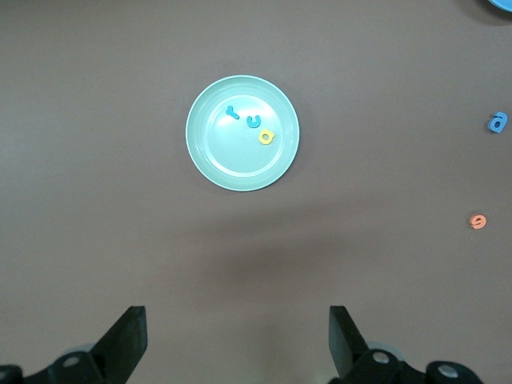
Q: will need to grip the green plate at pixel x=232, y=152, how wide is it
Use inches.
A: 7.7
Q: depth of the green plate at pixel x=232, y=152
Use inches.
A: 22.0
